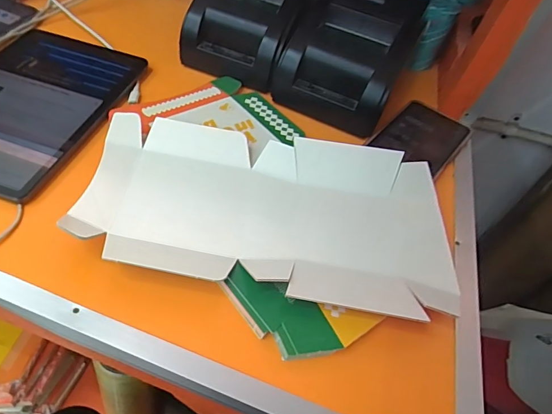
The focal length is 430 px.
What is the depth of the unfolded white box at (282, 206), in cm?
37.9
